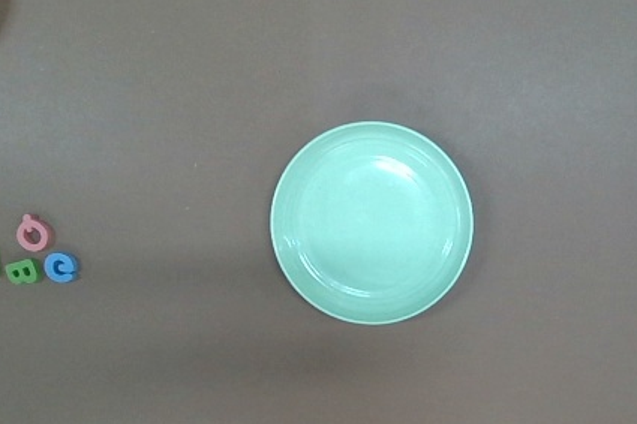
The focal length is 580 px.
How wide does the mint plate measure?
a: 0.11 m
b: 0.20 m
b: 0.20 m
